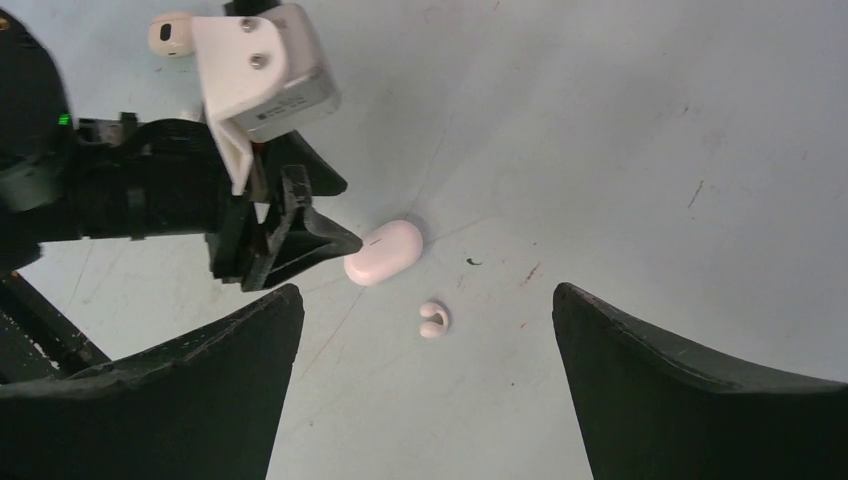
| measured fingertip distance to the pale C-shaped earbud at <434, 325> (mm) | 193 |
